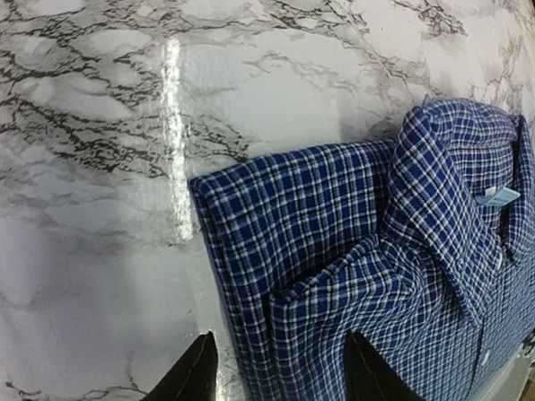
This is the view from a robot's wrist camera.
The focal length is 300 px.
required lateral move for the cloth located at (366, 239) ... right
the cloth located at (366, 239) distance along gripper axis (meters) ... 0.031
